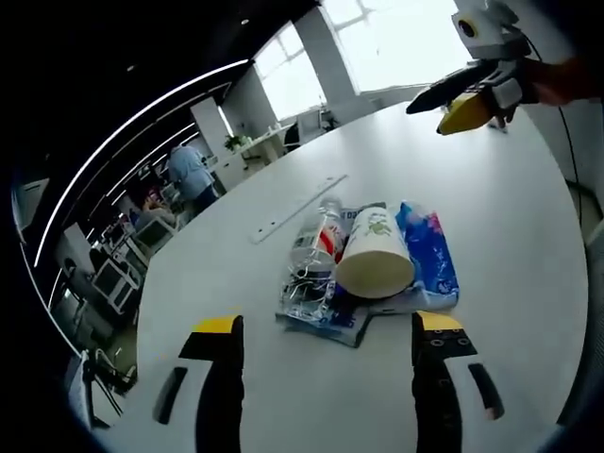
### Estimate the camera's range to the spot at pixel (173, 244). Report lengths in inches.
26.2 in.

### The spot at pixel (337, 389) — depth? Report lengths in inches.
5.9 in.

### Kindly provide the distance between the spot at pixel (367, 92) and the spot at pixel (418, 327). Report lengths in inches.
111.2 in.

